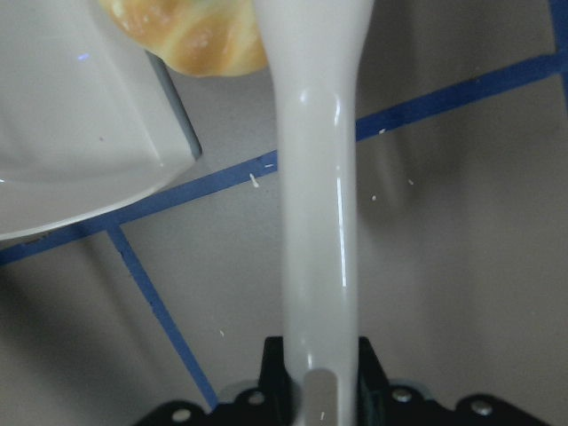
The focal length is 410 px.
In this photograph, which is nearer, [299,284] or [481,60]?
[299,284]

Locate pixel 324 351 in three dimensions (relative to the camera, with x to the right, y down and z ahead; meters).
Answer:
(0.011, 0.040, 0.120)

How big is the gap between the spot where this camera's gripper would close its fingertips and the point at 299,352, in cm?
4.3

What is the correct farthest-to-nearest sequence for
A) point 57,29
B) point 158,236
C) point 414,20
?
1. point 158,236
2. point 57,29
3. point 414,20

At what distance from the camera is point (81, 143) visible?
8.59 inches

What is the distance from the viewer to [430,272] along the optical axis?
21.4cm

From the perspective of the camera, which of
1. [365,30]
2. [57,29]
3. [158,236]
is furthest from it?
[158,236]

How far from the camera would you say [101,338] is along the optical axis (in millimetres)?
274

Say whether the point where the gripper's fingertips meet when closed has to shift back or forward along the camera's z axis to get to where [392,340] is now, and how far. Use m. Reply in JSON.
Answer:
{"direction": "forward", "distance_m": 0.075}

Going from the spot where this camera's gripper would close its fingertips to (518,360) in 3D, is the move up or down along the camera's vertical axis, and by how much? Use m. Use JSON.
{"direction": "down", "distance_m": 0.023}

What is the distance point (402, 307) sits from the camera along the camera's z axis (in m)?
0.23

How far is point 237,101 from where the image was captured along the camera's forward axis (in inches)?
7.72

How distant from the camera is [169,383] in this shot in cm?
28.0

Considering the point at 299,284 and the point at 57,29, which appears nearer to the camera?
the point at 299,284

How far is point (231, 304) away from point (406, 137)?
137 millimetres

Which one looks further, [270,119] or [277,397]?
[270,119]

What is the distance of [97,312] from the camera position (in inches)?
10.46

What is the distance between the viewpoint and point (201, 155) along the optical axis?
210mm

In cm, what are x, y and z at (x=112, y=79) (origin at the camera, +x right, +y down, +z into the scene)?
(-8.5, -6.6, 20.1)

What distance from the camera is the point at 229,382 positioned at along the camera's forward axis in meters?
0.27

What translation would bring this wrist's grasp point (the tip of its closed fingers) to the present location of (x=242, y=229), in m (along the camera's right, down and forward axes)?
(-0.035, -0.050, 0.063)

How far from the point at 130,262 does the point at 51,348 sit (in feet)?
0.34

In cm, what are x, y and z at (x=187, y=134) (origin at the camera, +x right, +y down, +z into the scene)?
(-4.9, -4.0, 20.5)

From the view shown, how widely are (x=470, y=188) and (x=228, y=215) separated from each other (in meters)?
0.12

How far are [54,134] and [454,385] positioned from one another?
0.870ft

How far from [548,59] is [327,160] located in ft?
0.40

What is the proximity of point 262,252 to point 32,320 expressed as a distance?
175mm
